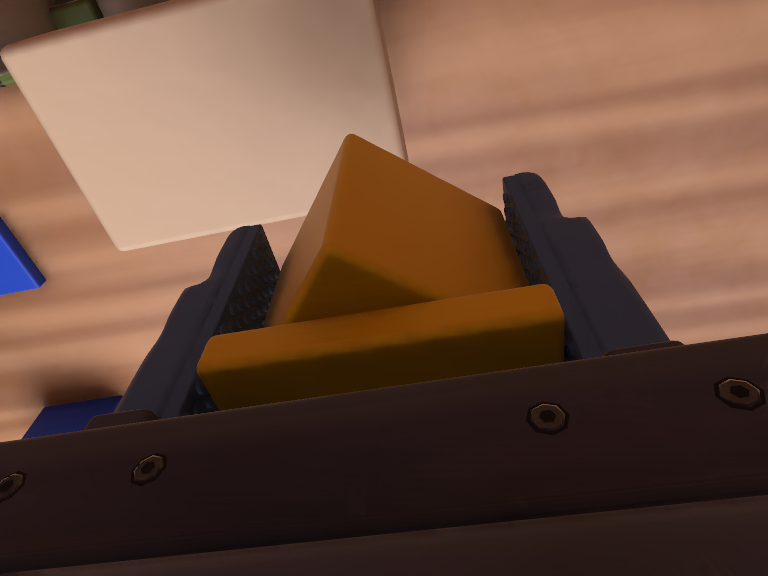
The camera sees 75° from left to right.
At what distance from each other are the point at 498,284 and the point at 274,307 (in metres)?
0.054

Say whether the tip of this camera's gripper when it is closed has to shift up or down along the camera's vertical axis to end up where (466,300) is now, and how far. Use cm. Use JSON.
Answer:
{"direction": "down", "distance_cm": 2.0}

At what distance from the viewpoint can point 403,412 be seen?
0.209 ft

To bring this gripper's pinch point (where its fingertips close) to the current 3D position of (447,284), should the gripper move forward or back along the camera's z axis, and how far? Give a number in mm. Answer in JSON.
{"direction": "back", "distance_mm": 56}

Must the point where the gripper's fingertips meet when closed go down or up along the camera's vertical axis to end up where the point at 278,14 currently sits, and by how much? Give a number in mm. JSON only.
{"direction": "up", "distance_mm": 78}

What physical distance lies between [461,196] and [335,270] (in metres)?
0.061

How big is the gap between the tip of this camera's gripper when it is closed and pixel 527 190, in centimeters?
4.3

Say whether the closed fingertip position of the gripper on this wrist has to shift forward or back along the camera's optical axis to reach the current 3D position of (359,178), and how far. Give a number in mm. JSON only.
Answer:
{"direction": "back", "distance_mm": 39}

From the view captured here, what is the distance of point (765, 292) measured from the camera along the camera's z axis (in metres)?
0.347

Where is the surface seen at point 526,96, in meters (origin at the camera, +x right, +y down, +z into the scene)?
(0.077, -0.103, 0.272)

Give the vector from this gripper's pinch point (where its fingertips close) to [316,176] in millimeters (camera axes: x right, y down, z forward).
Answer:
(-29, -29, 60)

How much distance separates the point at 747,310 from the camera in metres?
0.356

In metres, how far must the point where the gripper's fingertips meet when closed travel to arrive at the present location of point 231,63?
0.093

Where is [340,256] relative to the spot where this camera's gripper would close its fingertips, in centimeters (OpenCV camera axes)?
(-0.8, 1.2, -6.5)

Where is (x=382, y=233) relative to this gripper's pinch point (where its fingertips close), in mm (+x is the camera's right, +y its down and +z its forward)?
(-1, 7, -53)

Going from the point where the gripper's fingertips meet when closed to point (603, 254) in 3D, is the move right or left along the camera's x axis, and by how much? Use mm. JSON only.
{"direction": "right", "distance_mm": 44}

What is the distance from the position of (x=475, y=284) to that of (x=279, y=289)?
2.15 inches

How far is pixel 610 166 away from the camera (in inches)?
11.61

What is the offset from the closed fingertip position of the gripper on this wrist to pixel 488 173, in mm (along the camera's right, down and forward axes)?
(61, -50, 146)

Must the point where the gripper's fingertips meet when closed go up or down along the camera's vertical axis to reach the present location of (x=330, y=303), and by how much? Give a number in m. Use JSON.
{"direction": "down", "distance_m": 0.020}
